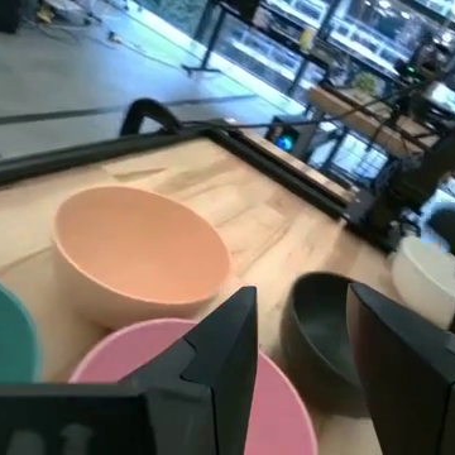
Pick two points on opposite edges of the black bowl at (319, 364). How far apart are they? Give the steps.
True span ≈ 12.8 cm
Edges: (311, 274), (328, 410)
Span in pixels = √((328 - 311)² + (410 - 274)²) = 137 px
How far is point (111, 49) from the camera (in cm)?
410.9
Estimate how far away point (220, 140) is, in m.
0.80
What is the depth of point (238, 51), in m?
4.75
